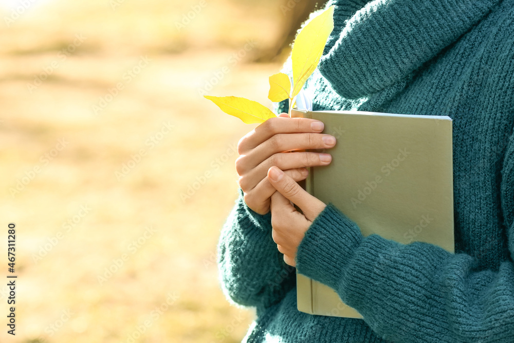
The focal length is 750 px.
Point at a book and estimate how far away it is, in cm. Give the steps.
Location: (382, 185)
Endpoints: (322, 314), (415, 115)
Size in pixels = √((415 - 322)² + (314 - 115)²) = 220 px
True size ≈ 22.8 cm
Depth = focal length × true size / size in pixels = 750 × 22.8 / 220 = 77.7 cm
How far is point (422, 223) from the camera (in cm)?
78.2
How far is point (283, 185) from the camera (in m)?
0.796
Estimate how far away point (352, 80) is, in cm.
84.1
